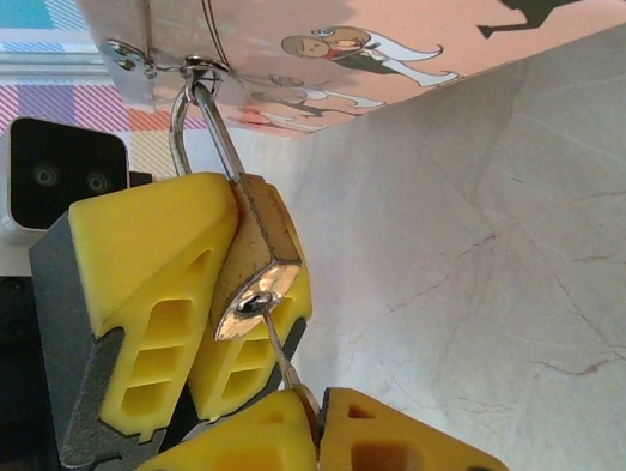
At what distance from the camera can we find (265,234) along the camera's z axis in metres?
0.098

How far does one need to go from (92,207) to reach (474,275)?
138mm

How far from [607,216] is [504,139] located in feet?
0.151

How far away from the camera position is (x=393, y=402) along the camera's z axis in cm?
26.1

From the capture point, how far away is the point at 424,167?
0.210m

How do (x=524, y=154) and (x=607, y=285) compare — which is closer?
(x=607, y=285)

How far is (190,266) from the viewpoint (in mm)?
99

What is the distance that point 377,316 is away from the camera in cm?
27.3

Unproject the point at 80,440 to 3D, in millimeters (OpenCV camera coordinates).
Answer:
(-53, 47, 106)

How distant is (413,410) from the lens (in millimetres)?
240

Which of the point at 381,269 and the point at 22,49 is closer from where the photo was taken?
the point at 381,269

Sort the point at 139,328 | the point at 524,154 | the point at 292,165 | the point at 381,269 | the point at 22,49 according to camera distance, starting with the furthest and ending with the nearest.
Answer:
the point at 22,49 → the point at 292,165 → the point at 381,269 → the point at 524,154 → the point at 139,328

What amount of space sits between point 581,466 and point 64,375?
146mm

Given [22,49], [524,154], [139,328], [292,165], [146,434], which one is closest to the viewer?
[139,328]

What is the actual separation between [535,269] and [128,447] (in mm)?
130

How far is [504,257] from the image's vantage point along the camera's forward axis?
16.5 cm

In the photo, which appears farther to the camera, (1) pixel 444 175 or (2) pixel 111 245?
(1) pixel 444 175

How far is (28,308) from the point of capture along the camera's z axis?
0.452 ft

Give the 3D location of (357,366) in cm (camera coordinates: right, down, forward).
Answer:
(2.9, 8.6, 31.0)

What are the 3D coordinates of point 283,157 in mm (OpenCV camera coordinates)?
(-28, -74, 448)

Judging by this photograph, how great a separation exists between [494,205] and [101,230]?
5.09 inches

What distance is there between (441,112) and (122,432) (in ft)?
0.529

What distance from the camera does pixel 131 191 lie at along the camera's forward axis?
0.105 metres
